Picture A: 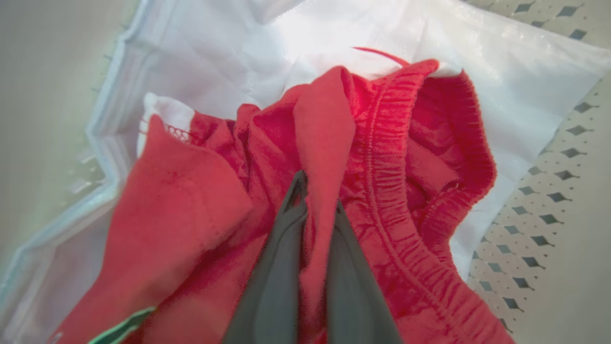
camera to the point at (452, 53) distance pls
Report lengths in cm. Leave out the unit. 14.7
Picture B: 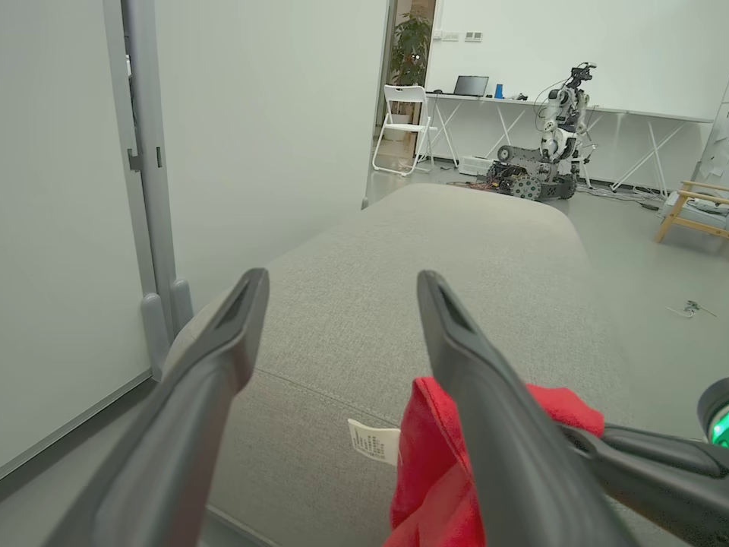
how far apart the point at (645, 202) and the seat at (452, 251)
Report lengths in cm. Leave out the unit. 318.3
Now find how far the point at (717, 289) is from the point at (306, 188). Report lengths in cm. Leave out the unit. 179.5
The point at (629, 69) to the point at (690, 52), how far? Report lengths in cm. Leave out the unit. 40.4
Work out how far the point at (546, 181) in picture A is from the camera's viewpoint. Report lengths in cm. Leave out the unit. 13.4
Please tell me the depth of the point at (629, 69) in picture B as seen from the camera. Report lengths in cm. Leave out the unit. 313.2
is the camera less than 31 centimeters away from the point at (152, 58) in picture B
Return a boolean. False
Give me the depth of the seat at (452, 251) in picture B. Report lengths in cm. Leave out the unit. 64.5
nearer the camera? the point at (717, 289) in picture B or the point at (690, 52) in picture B point at (717, 289) in picture B
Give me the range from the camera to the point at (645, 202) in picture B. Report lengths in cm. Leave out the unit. 302.4
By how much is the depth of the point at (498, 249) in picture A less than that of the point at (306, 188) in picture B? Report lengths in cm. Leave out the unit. 94.6
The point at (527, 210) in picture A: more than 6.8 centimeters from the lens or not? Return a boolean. True
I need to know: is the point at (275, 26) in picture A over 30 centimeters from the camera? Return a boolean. False
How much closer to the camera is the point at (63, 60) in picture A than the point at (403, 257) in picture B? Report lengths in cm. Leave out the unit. 41.6
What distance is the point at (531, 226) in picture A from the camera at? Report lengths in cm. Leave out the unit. 13.5
